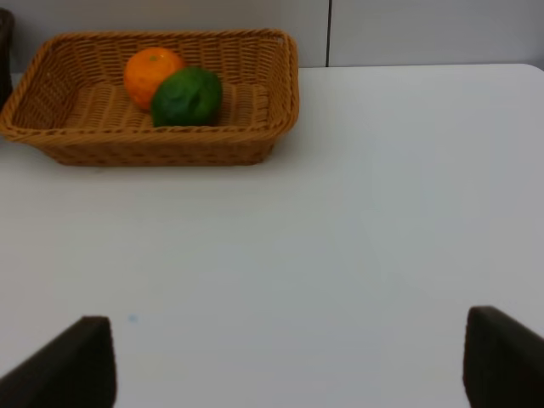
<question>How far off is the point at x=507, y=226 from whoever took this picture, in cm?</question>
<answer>48.5cm</answer>
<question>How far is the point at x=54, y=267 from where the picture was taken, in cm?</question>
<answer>46.9cm</answer>
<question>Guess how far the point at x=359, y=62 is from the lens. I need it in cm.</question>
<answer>67.5cm</answer>
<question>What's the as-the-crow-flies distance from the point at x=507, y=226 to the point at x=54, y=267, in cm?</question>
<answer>41.5cm</answer>
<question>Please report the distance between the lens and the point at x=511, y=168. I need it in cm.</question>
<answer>53.7cm</answer>
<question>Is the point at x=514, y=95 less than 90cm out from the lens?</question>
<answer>Yep</answer>
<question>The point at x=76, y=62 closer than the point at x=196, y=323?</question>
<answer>Nope</answer>
